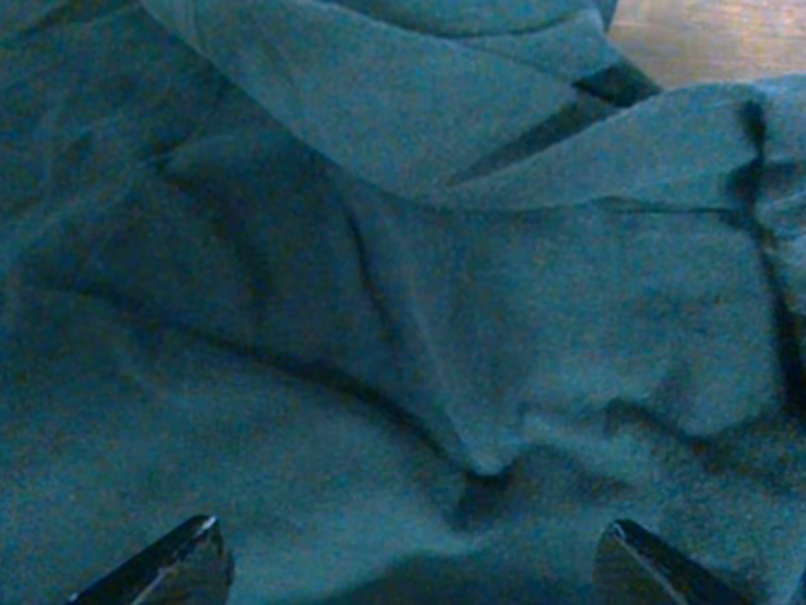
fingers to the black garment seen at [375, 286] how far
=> 92 mm.
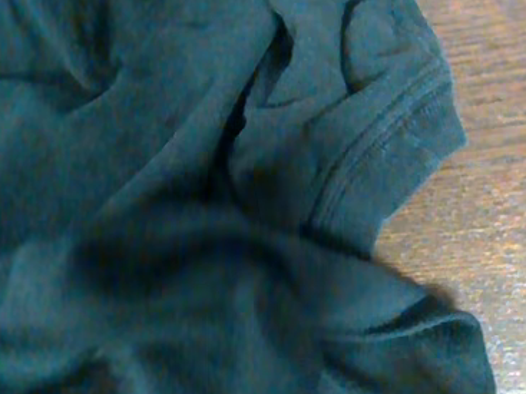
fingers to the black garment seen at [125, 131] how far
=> 126 mm.
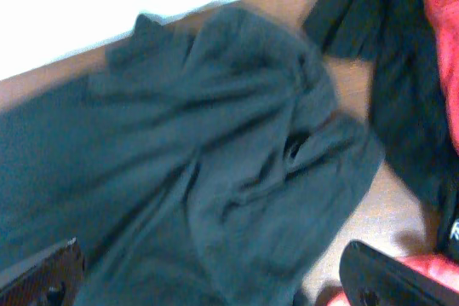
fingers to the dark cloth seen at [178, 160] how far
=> 257 mm.
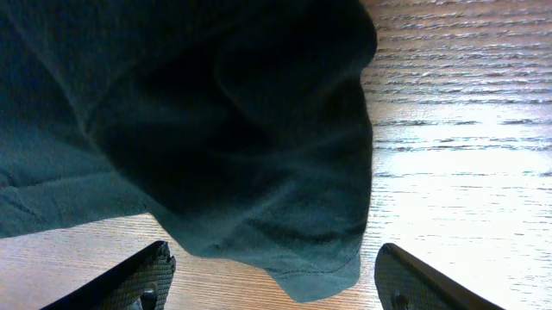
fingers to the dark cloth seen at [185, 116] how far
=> 54 mm.
